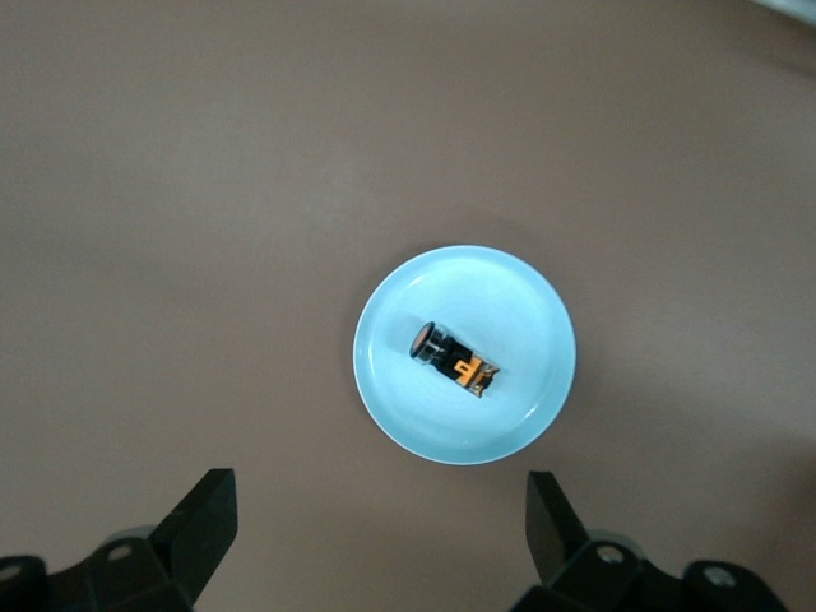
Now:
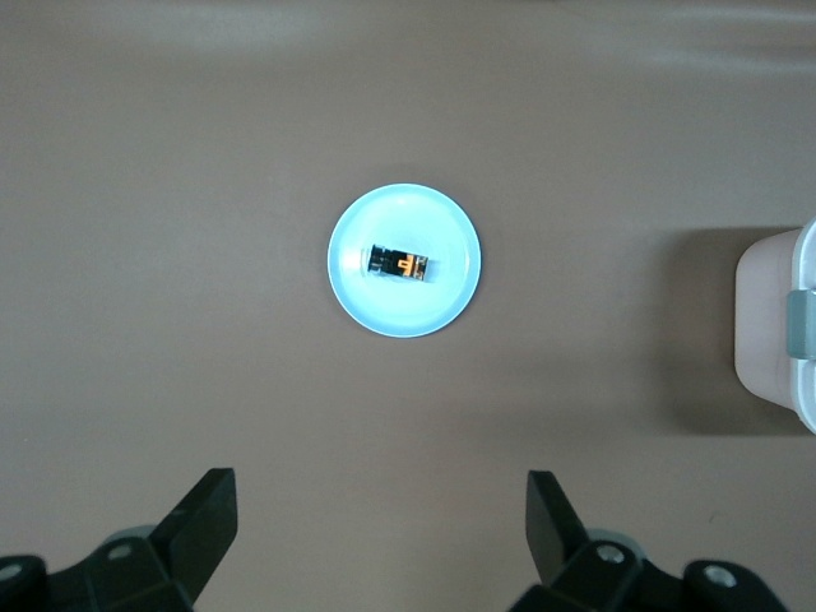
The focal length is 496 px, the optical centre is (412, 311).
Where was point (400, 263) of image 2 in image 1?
[460, 365]
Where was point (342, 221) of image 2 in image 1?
[400, 270]
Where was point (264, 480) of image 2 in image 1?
hidden
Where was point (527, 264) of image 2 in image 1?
[623, 416]
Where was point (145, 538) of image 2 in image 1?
on the gripper
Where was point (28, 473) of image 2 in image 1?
out of view
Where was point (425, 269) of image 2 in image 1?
[488, 383]
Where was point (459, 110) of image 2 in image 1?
[614, 176]
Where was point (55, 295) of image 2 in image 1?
out of view
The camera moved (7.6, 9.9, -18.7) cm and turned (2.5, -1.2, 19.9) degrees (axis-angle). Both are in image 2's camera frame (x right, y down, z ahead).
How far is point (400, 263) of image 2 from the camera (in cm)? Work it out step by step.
In image 1: (460, 365)
Lens distortion: small
Corrected for the turn = (460, 365) rotated by (-2.5, 1.2, -19.9) degrees = (490, 365)
Disparity in y = 365 - 263 = 102 px
Pixels from centre = 365 - 311 = 54 px
Depth = (focal length × move down - pixels from centre × move ahead) / disparity = (496 × 9.9 - 54 × (-18.7)) / 102 = (4910.4 - (-1009.8)) / 102 = 5920.2 / 102 = 58.0 cm
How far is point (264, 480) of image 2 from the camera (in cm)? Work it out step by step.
In image 1: hidden, so can't triangulate
Depth ≈ 63.0 cm
